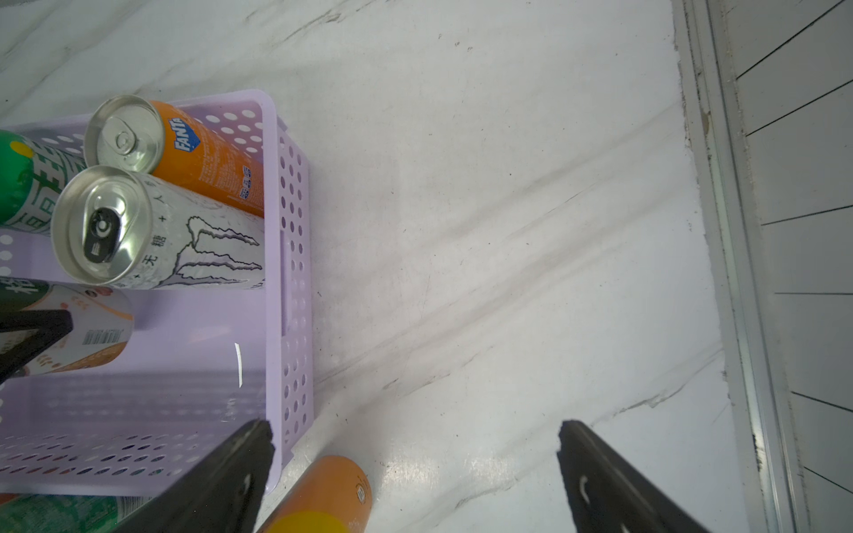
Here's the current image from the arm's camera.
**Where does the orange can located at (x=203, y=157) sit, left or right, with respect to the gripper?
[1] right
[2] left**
2

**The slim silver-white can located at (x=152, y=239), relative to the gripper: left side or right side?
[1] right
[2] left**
2

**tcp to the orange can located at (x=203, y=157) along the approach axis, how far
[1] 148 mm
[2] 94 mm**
1

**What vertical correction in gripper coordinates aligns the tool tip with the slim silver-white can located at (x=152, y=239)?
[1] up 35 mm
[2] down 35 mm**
1

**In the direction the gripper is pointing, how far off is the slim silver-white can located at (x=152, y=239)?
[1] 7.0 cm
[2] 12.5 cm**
1

